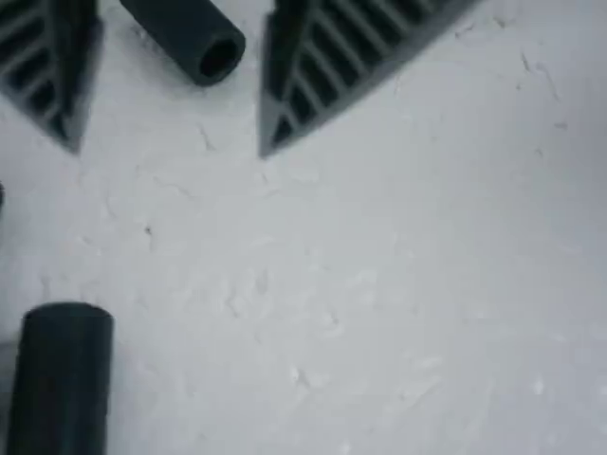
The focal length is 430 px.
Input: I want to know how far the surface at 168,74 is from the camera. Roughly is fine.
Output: 7 in
